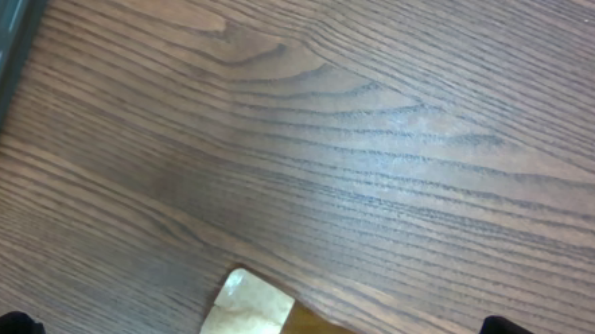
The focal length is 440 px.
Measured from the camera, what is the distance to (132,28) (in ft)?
0.87

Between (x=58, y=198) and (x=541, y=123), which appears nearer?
(x=58, y=198)

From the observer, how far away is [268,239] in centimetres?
27.5

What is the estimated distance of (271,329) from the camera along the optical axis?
0.26m

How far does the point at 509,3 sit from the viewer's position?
11.09 inches

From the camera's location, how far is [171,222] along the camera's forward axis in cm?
27.0

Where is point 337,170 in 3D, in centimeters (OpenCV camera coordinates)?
(2.4, 0.2, 27.7)

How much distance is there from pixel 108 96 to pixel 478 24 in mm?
232

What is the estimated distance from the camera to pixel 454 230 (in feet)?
0.93

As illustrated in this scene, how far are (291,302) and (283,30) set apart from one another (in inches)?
6.63

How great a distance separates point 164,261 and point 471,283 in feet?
0.64

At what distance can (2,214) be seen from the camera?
0.858 feet

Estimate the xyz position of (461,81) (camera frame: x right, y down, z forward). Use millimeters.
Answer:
(99, -52, 281)

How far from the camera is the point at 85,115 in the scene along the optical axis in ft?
0.86

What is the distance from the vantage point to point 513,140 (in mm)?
285

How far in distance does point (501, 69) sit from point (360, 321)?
17.9 centimetres

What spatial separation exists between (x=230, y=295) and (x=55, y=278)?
116mm

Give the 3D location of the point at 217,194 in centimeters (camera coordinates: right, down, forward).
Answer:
(-5.1, 1.7, 27.1)

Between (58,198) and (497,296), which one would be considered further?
(497,296)

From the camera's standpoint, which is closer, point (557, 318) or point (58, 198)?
point (58, 198)
